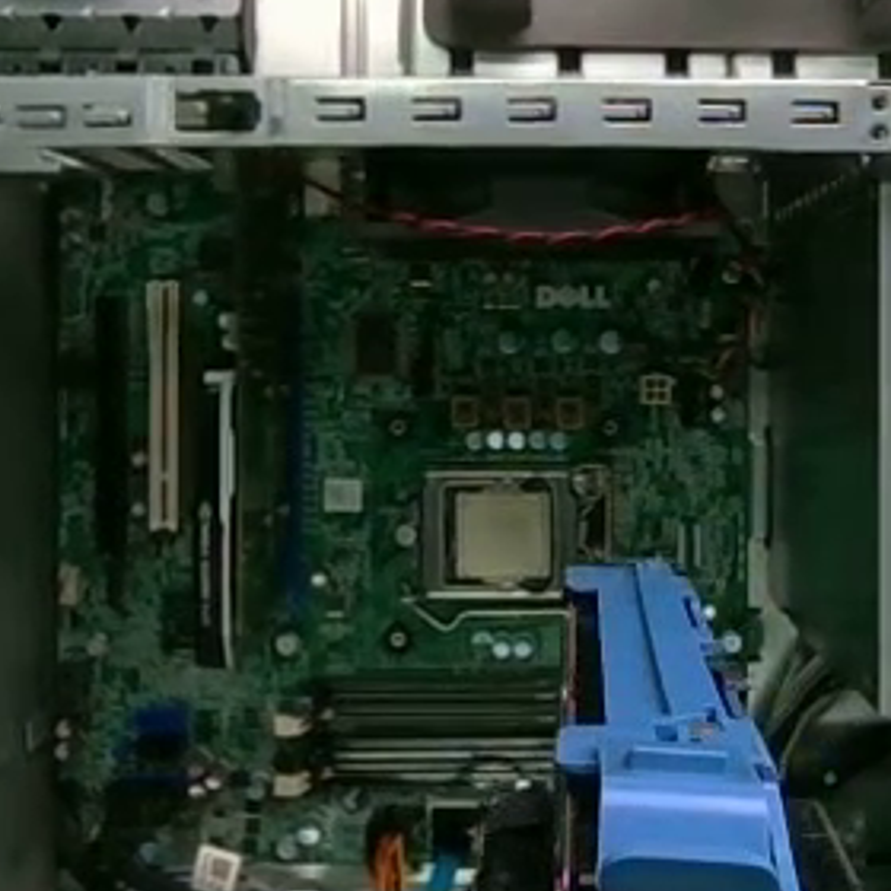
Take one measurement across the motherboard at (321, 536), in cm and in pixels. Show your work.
Real size ≈ 24.2 cm
Edges: (58, 536), (749, 536)
Apparent size = 749 - 58 = 691 px
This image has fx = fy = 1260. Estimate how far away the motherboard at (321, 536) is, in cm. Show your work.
Distance = focal length · real size / apparent size = 1260 · 24.2 / 691 = 44.1 cm
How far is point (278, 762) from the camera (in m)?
0.431
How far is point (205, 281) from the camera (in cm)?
43.9
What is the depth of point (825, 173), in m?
0.360
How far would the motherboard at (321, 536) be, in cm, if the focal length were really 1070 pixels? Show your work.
Distance = focal length · real size / apparent size = 1070 · 24.2 / 691 = 37.5 cm
